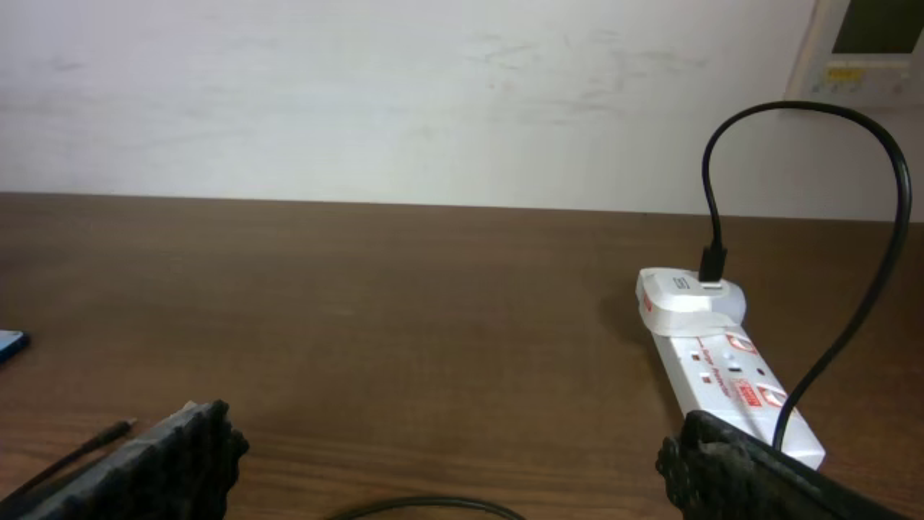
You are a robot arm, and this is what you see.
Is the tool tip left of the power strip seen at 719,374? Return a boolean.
True
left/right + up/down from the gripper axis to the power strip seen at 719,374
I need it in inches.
It's 7.0 inches to the right and 5.2 inches down in the gripper's frame.
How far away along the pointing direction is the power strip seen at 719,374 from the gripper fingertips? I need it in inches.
Still 7.3 inches.
